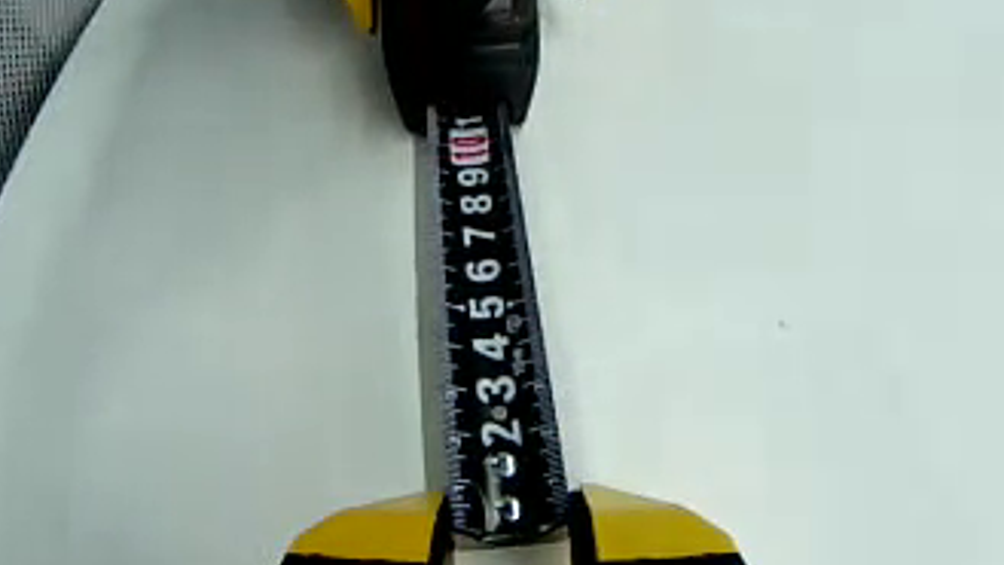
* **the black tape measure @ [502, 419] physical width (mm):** 21
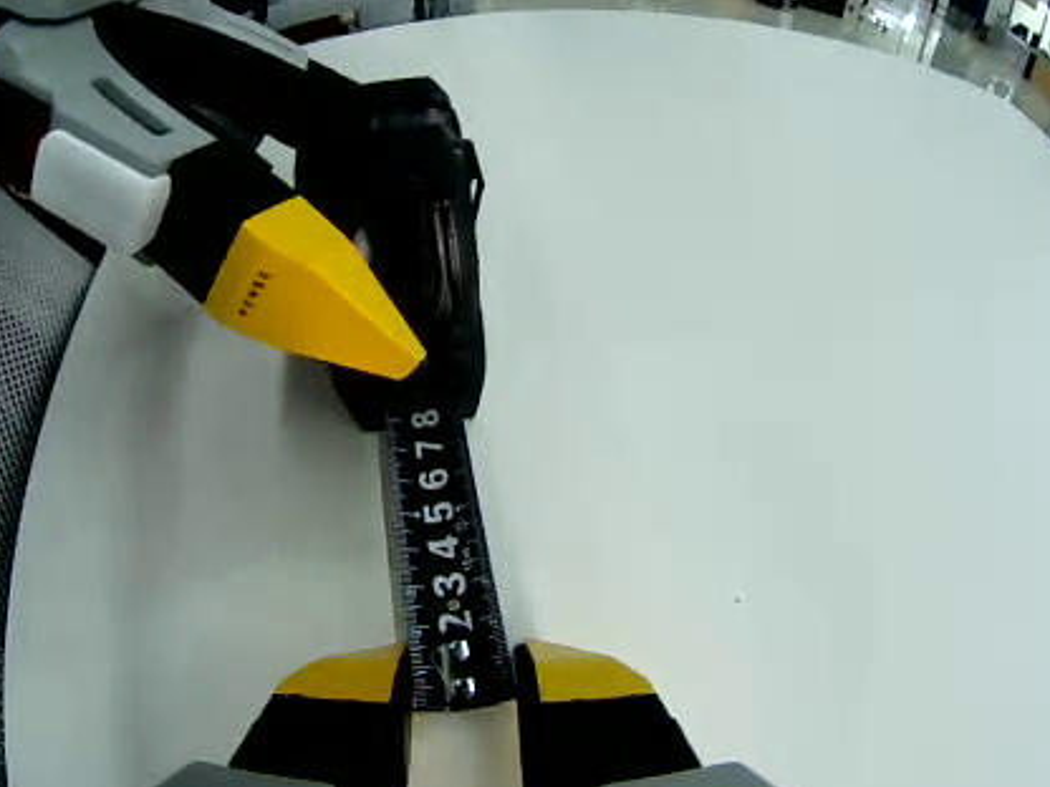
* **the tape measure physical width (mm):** 23
